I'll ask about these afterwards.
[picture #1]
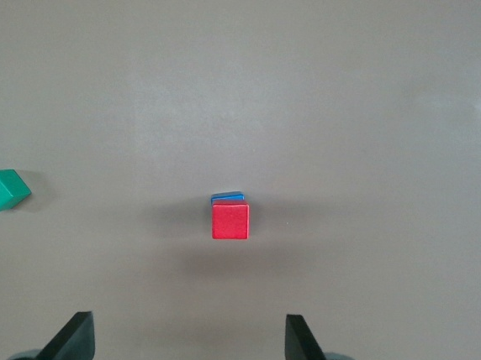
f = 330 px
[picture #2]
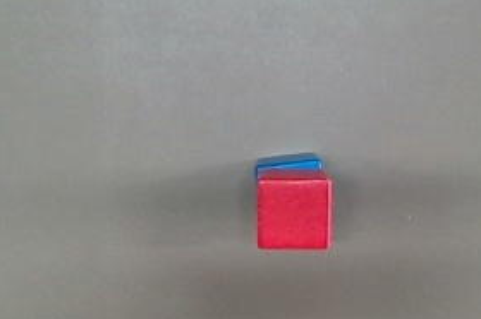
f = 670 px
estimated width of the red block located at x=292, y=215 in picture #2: 0.051 m.
